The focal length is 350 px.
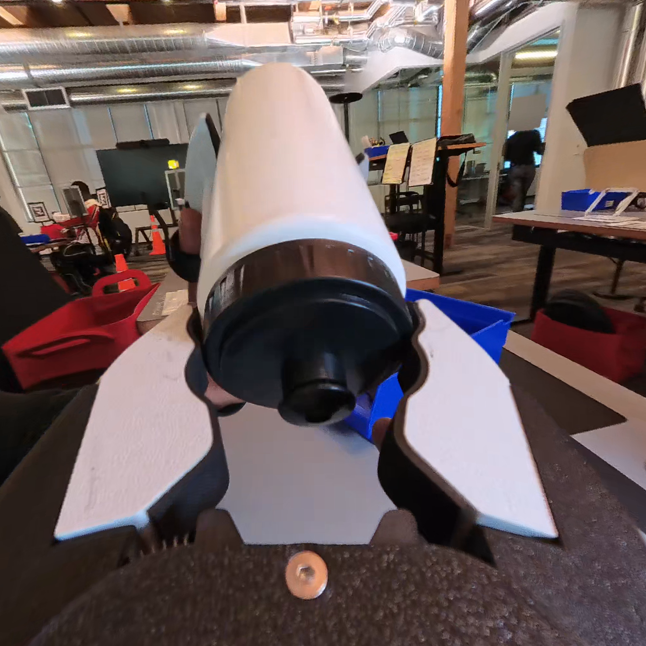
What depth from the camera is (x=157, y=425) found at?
0.245ft

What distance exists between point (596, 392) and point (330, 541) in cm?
43.5

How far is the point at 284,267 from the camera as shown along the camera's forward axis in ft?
0.310

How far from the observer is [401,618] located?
1.79 inches

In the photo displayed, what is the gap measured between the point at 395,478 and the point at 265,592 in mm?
35

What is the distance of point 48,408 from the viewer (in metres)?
0.345

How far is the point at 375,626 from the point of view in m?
0.044

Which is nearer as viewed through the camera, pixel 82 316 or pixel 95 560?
pixel 95 560

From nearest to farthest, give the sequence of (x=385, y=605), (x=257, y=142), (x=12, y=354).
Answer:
(x=385, y=605), (x=257, y=142), (x=12, y=354)

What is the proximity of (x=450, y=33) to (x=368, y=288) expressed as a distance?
16.827 feet

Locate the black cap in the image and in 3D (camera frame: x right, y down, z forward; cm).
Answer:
(306,350), at (-0.6, 0.8, 10.3)

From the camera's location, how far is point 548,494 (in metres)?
0.065

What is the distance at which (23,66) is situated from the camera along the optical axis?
14.454 feet

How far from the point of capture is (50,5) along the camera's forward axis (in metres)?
3.943

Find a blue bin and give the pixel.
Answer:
(463,316)

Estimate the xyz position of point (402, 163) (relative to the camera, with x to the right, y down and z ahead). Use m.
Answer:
(0.637, -1.322, 2.992)

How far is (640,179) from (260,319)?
2225mm

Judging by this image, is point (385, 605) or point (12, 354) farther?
point (12, 354)

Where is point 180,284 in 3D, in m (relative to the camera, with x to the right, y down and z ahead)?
(-0.441, -0.116, 1.051)
